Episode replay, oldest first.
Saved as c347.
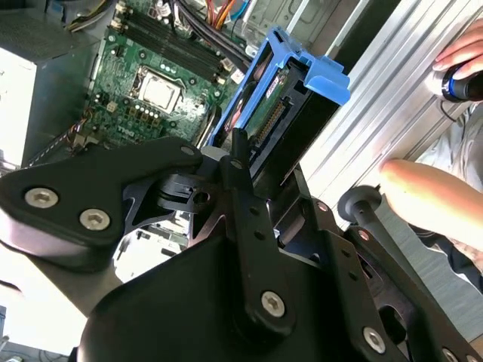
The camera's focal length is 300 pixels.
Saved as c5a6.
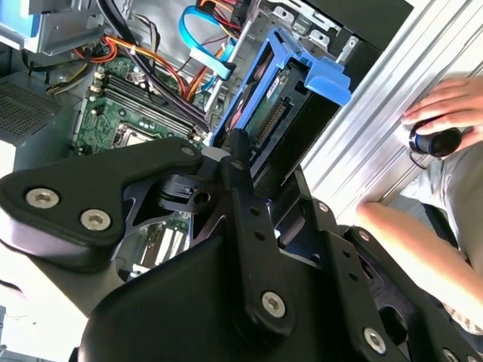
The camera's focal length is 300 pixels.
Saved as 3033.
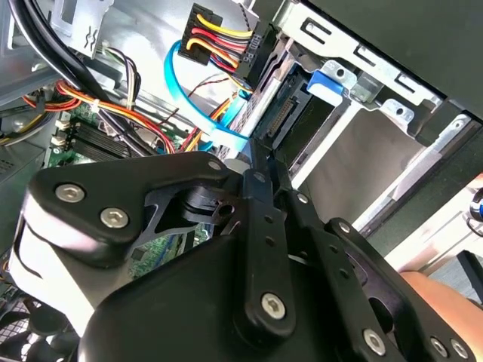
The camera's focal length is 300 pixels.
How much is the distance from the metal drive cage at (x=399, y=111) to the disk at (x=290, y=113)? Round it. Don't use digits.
Five centimetres

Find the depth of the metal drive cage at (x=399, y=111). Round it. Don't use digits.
Fourteen centimetres

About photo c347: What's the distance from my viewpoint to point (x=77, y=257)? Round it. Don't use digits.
Six centimetres

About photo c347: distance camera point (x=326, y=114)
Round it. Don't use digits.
Thirteen centimetres

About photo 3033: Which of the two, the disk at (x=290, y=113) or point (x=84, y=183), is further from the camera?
The disk at (x=290, y=113)

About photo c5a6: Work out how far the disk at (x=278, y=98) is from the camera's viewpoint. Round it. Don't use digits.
Thirteen centimetres

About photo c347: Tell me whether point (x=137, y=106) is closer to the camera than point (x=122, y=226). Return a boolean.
False

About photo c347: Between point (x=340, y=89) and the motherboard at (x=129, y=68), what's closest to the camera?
Point (x=340, y=89)

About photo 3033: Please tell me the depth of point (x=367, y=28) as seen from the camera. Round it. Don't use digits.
Eleven centimetres

